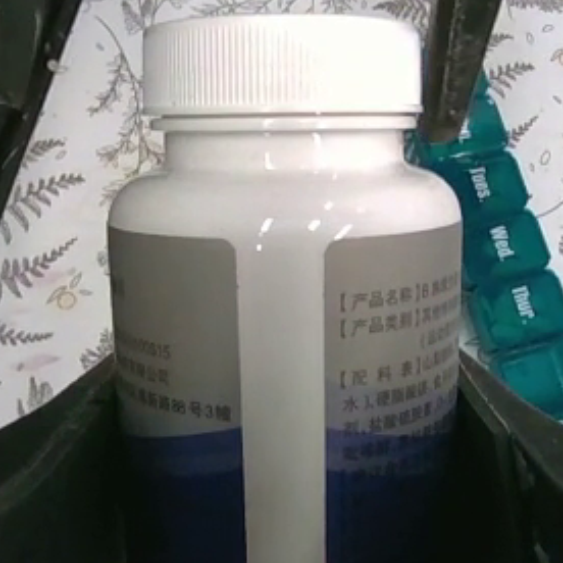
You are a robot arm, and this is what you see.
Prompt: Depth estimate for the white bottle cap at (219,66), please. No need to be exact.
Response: 0.10 meters.

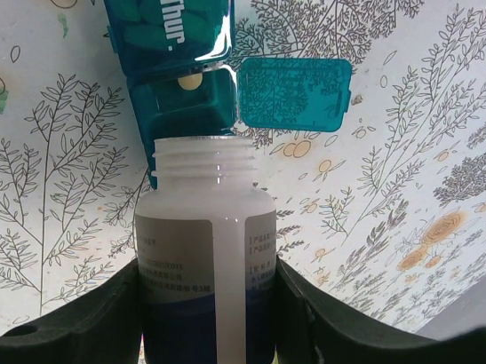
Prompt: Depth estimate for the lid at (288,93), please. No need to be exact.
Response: 0.13 meters.

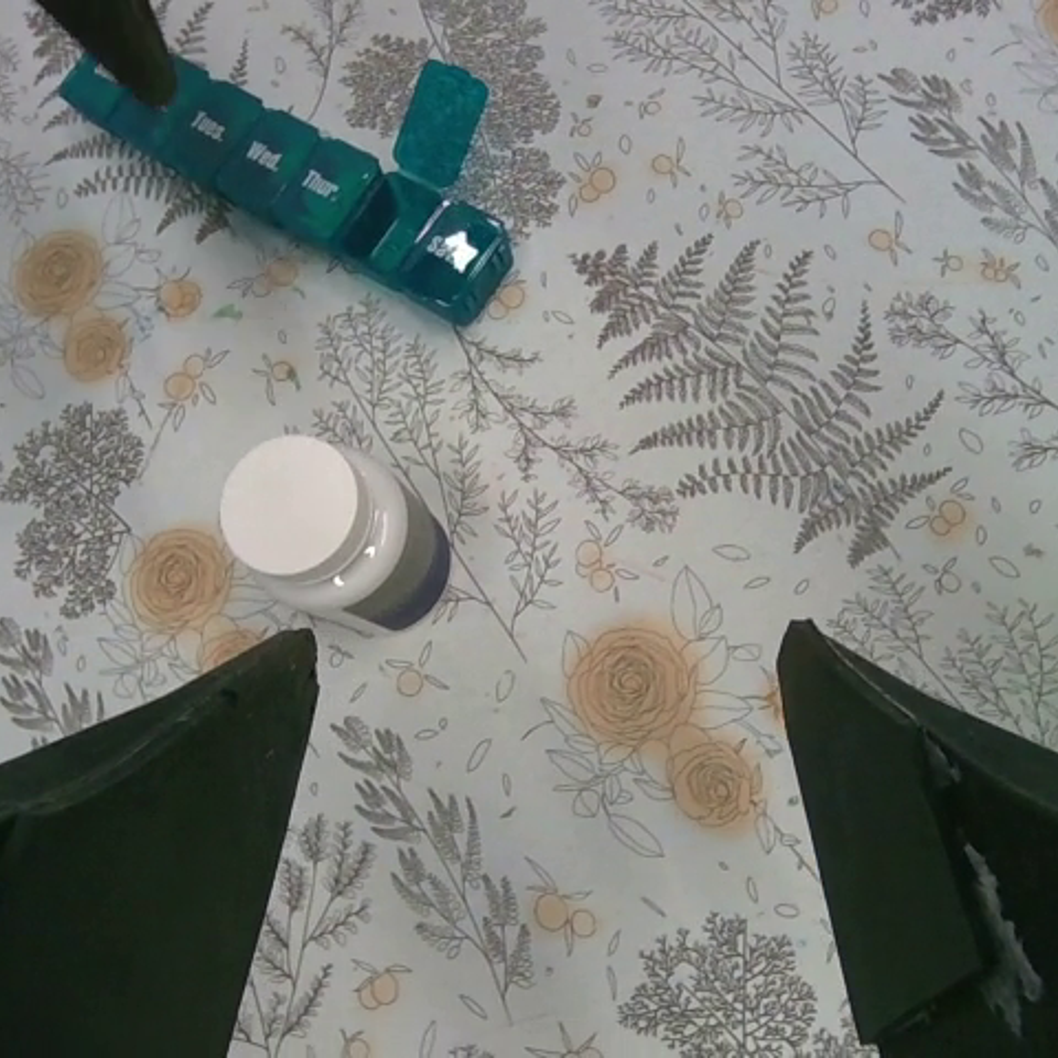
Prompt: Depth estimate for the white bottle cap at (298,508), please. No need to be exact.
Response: 0.23 meters.

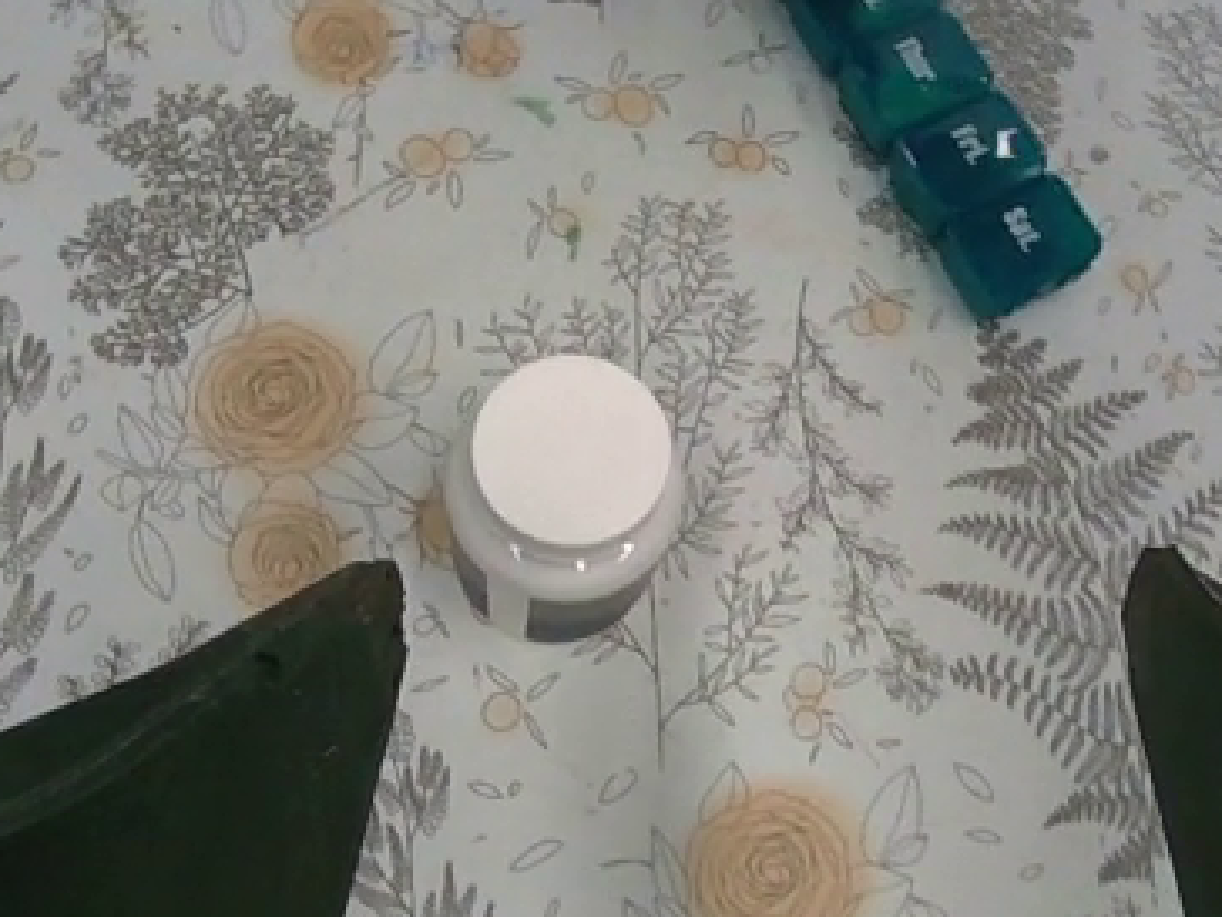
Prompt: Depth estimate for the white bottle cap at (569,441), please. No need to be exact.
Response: 0.25 meters.

